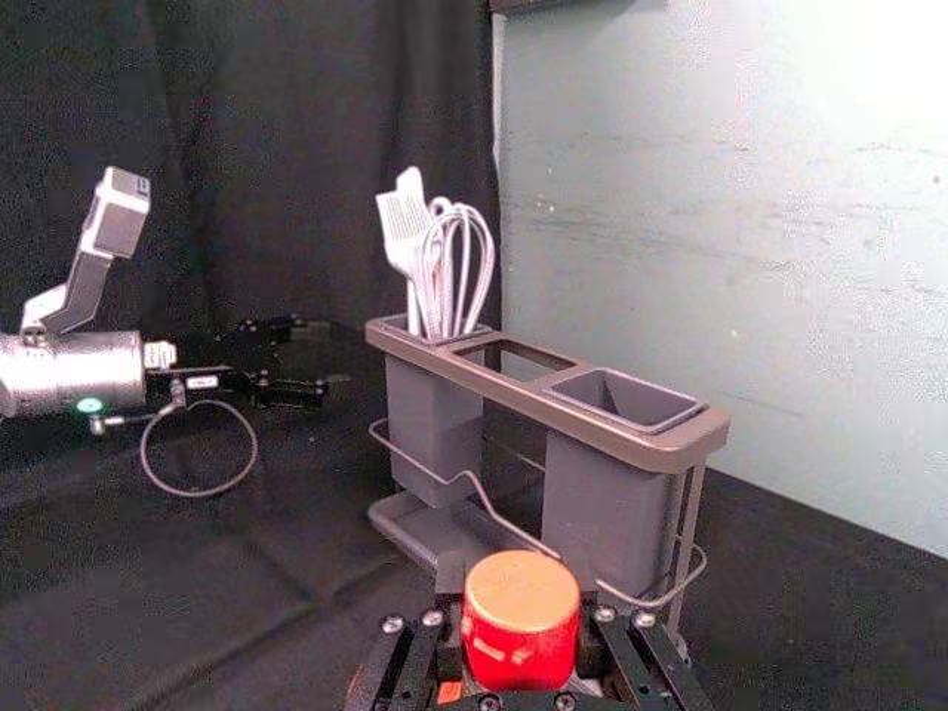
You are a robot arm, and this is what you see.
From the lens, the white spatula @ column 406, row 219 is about 14.5 inches away.
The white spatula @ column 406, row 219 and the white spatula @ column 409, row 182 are 1.8 inches apart.
